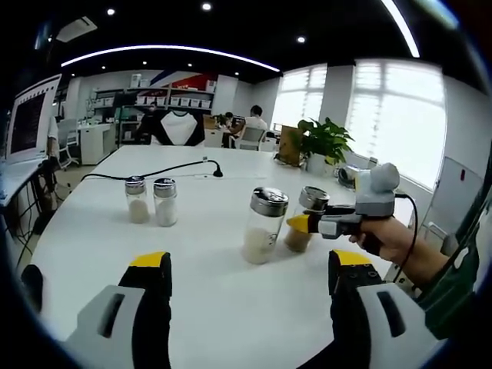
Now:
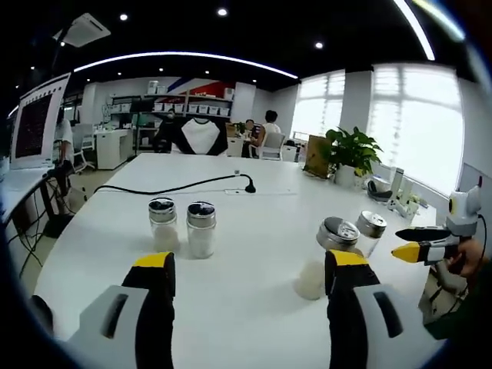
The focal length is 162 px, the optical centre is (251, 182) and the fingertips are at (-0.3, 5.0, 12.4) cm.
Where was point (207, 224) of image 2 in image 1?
[168, 194]
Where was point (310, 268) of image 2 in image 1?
[251, 234]
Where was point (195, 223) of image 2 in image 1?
[159, 194]
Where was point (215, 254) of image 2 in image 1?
[178, 224]
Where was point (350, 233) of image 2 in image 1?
[278, 198]
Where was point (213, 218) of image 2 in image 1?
[173, 189]
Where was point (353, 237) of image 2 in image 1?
[280, 201]
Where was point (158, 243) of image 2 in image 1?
[132, 214]
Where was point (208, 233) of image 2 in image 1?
[170, 203]
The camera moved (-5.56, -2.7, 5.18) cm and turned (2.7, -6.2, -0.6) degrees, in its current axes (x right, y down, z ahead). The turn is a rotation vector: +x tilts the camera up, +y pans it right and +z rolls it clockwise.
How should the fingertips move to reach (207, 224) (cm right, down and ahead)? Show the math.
Same point in image 1: (168, 194)
Lens distortion: small
Corrected for the turn = (168, 194) rotated by (-2.7, 6.2, 0.6) degrees = (189, 200)
Parallax in y = 200 − 224 = -24 px
Pixels from centre = 200 − 182 = 18 px
Depth = (focal length × move down − pixels from centre × move ahead) / parallax = (162 × (-2.7) − 18 × 5.18) / (-24) = (-437.4 − 93.24) / (-24) = -530.64 / (-24) = 22.1 cm
Right of the camera ≈ -6.4 cm
Down from the camera ≈ 6.0 cm
Offset = (right, down, depth) − fingertips = (-6.4, 6.0, 22.1) − (-0.3, 5.0, 12.4) = (-6.1, 1.0, 9.7) cm
Would closing now pinch that exact spot? no
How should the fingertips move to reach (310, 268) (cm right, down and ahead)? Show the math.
Same point in image 1: (251, 234)
Lens distortion: too large to triangulate
Depth ≈ 17.8 cm
Right of the camera ≈ 7.6 cm
Down from the camera ≈ 11.2 cm
Offset = (right, down, depth) − fingertips = (7.6, 11.2, 17.8) − (-0.3, 5.0, 12.4) = (7.9, 6.2, 5.4) cm
Would closing now pinch that exact spot? no
